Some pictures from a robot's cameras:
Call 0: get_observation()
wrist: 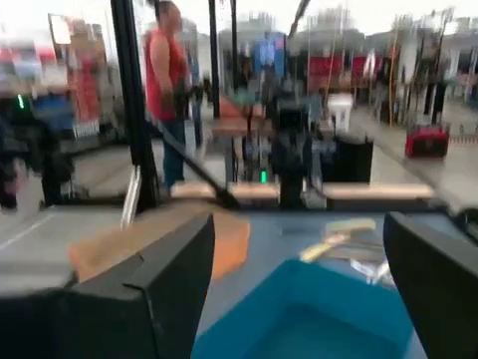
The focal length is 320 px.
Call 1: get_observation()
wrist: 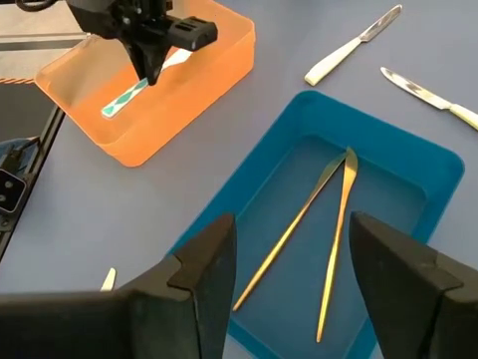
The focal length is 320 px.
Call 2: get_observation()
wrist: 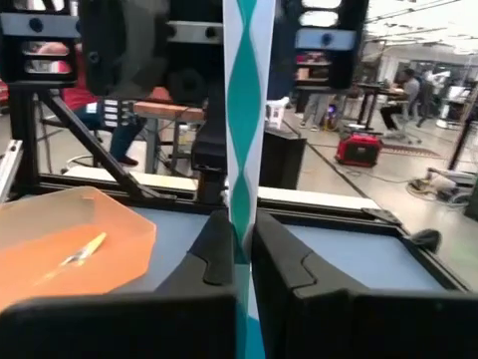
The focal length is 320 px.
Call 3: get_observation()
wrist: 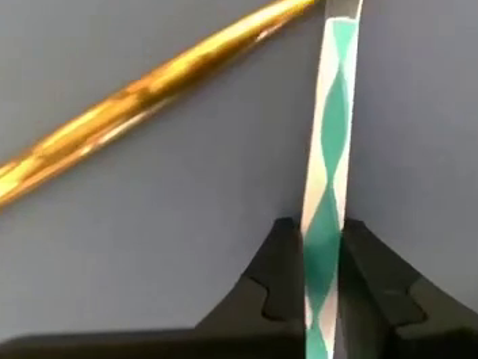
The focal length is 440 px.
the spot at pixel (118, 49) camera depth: 10 cm
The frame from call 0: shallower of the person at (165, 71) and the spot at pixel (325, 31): The person at (165, 71)
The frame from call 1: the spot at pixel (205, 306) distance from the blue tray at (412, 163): 34 cm
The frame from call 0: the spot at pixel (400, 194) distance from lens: 83 cm
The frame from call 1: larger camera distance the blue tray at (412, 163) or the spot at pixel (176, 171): The spot at pixel (176, 171)
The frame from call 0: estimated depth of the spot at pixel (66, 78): 381 cm
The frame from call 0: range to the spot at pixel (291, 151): 59 cm
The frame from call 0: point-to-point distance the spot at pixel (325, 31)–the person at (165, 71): 286 cm
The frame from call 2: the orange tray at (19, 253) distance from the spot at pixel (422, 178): 453 cm
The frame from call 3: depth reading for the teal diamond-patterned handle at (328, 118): 10 cm
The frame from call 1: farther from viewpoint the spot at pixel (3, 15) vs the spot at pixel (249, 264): The spot at pixel (3, 15)
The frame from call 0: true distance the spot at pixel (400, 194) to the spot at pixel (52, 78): 401 cm
